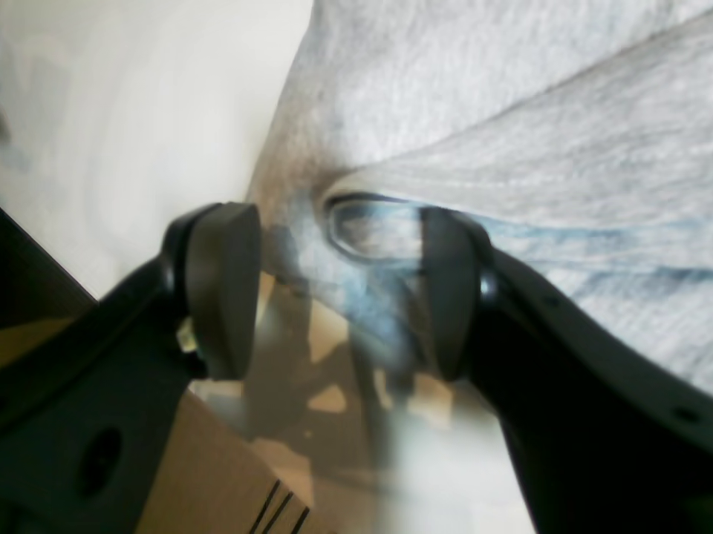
How do pixel column 330, row 76 and pixel column 672, row 301 compare, which is closer to the camera?
[a] pixel column 672, row 301
[b] pixel column 330, row 76
a
I want to know how far pixel column 156, row 81 is from the camera.
[a] 0.03m
[b] 0.21m
[c] 0.06m
[d] 0.11m
b
Does pixel column 586, row 25 fall at a range of less than 0.068m from the camera?
[a] Yes
[b] No
b
How far away does pixel column 670, row 118 sit from the point where this was shot?
[a] 0.20m
[b] 0.10m
[c] 0.14m
[d] 0.07m
b
Depth to pixel column 428, row 134, please.
[a] 0.13m
[b] 0.06m
a
Less than 0.077m from the camera: is that where pixel column 278, row 131 is?
[a] Yes
[b] No
b
So how far is pixel column 672, row 301 from pixel column 278, row 131?
[a] 0.26m
[b] 0.13m
[c] 0.03m
[d] 0.06m
b
How far off is pixel column 428, row 134 from pixel column 586, row 25?
[a] 0.08m
[b] 0.05m
b
